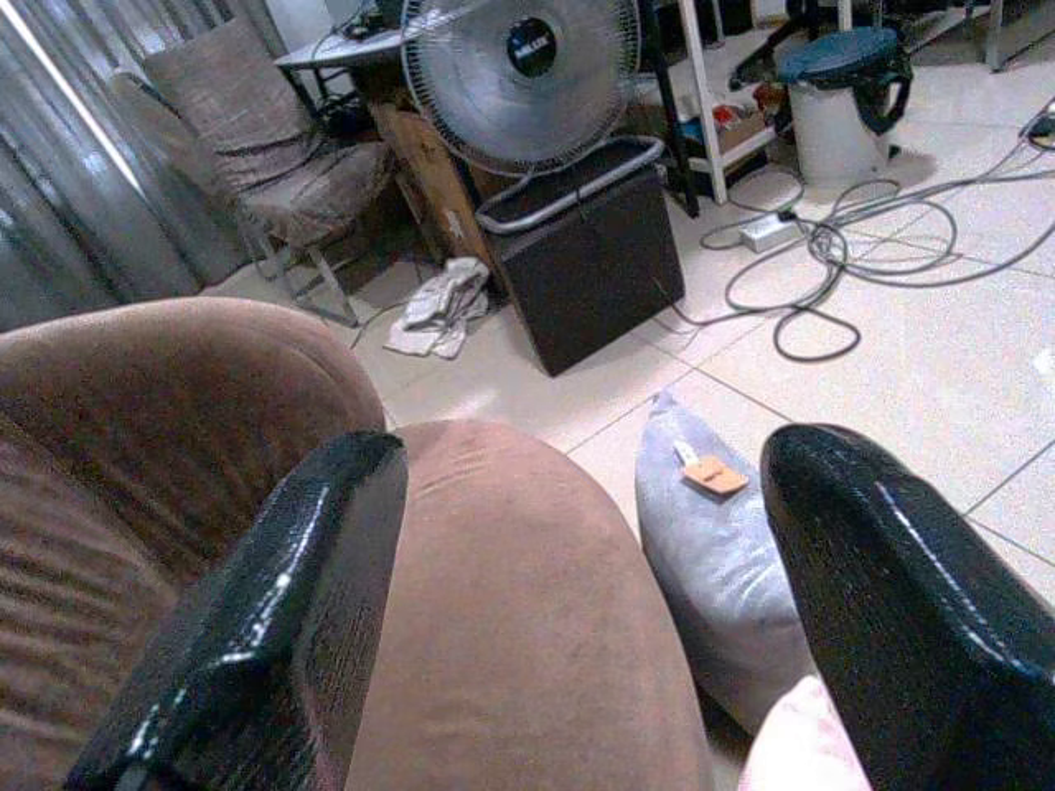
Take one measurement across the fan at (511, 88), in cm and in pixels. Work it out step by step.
Physical span ~ 43.2 cm
Endpoints: (411, 88), (632, 88)
Apparent span = 632 - 411 = 221 px
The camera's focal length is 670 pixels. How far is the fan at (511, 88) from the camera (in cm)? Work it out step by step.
Depth = focal length * physical span / apparent span = 670 * 43.2 / 221 = 131.0 cm
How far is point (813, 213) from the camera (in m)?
1.603
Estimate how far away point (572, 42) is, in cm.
125.6
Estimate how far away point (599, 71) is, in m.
1.296
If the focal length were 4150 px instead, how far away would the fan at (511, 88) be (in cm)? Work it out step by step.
Depth = focal length * physical span / apparent span = 4150 * 43.2 / 221 = 811.2 cm
